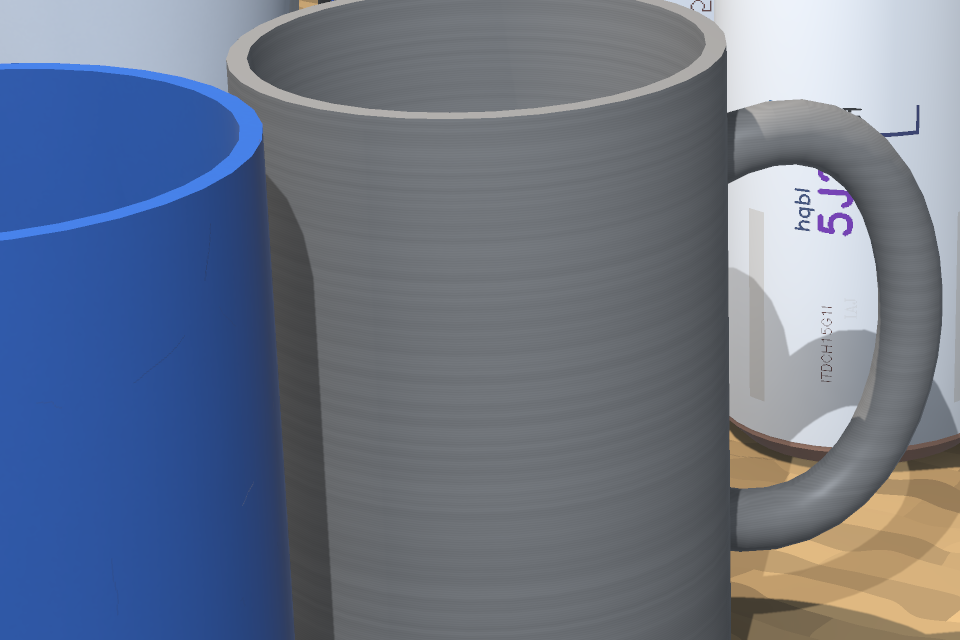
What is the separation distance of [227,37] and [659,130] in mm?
204

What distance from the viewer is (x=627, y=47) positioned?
18.64 inches

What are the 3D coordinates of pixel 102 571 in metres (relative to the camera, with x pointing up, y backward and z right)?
(-0.031, -0.379, -0.047)

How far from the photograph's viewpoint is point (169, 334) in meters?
0.376

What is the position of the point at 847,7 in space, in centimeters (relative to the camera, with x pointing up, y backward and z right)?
(5.4, -53.3, 6.4)

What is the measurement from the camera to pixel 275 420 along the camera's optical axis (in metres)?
0.404

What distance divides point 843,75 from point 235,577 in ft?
0.615

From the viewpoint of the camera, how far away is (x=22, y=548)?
374 millimetres

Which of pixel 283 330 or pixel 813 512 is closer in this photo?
pixel 283 330

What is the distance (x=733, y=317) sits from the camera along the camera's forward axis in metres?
0.570

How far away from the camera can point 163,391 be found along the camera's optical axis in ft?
1.237

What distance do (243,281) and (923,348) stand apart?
134 mm

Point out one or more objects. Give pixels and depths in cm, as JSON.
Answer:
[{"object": "mug", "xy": [541, 315], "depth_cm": 42.5}]

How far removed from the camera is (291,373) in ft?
1.449

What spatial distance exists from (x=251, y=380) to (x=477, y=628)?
2.66 inches

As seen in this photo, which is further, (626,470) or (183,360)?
(626,470)

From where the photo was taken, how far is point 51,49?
1.970ft

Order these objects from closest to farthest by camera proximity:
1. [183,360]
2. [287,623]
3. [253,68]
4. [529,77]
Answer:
[183,360] → [287,623] → [253,68] → [529,77]
